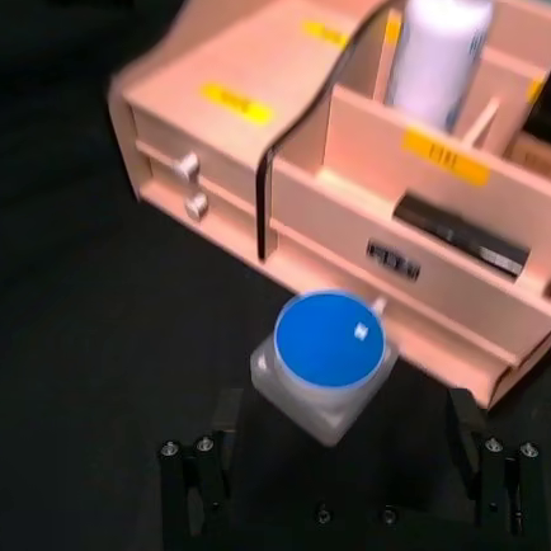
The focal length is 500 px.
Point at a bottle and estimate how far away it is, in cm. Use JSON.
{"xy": [450, 8], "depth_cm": 23.1}
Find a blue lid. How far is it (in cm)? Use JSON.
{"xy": [329, 335], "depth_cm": 24.2}
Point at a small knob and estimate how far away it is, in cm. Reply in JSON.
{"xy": [196, 205], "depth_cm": 32.5}
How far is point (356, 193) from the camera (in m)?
0.315
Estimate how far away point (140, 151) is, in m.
0.333
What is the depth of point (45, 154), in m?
0.375
